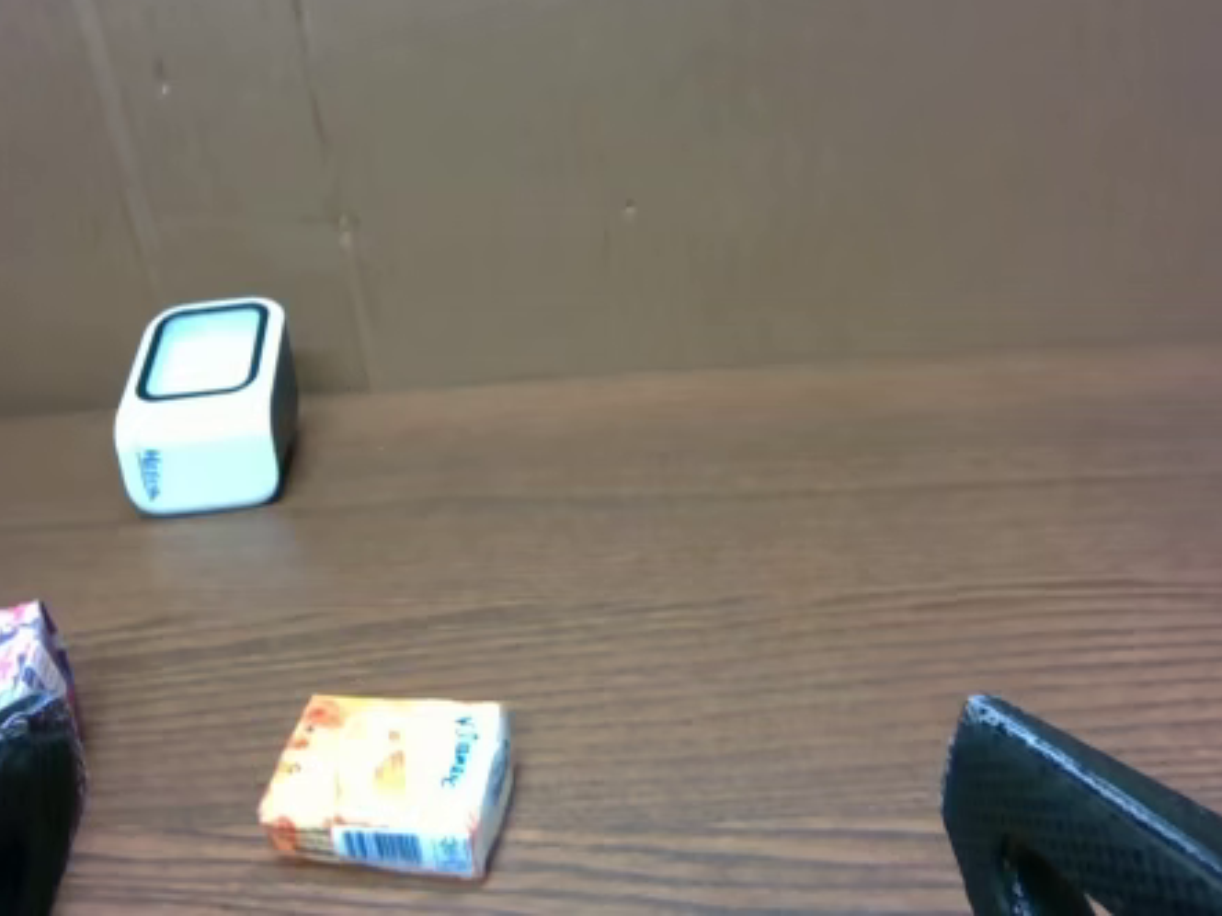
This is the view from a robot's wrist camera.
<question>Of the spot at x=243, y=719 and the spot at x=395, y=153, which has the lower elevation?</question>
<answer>The one that's lower is the spot at x=243, y=719.</answer>
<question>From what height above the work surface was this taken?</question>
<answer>The camera is 255 mm above the work surface.</answer>
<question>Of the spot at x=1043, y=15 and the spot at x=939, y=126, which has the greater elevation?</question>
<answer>The one that's higher is the spot at x=1043, y=15.</answer>
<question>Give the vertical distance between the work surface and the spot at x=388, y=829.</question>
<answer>The spot at x=388, y=829 is 23 mm above the work surface.</answer>
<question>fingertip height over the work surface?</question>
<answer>To bring its tips level with the work surface, the hand must descend 183 mm.</answer>
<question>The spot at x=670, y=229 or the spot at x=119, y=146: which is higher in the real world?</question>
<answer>The one that's higher is the spot at x=119, y=146.</answer>
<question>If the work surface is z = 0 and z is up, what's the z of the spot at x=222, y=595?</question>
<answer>Measured up from the work surface, the spot at x=222, y=595 is at 0 mm.</answer>
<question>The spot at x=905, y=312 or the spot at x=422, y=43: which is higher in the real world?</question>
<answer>The one that's higher is the spot at x=422, y=43.</answer>
